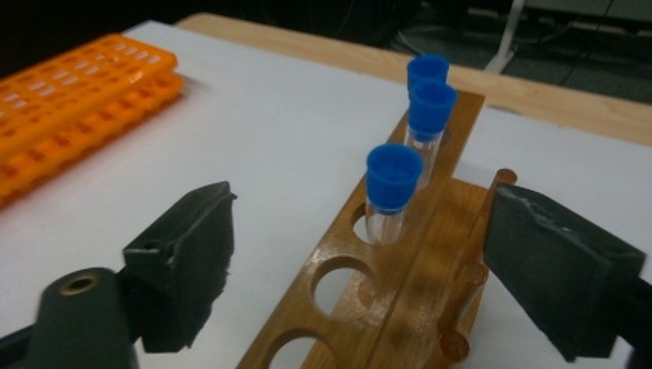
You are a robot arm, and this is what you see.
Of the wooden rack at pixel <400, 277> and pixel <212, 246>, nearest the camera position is pixel <212, 246>.
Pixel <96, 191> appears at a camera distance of 285 mm.
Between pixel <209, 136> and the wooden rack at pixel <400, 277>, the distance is 261 mm.
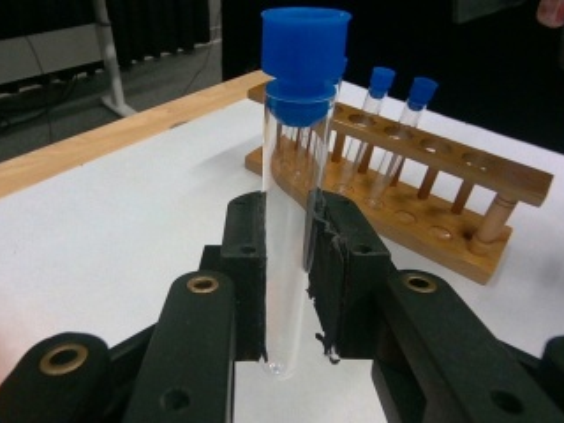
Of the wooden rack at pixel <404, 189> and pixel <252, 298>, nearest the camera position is pixel <252, 298>.
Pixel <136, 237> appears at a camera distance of 308 mm.
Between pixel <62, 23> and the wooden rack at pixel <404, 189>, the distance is 2015 mm.
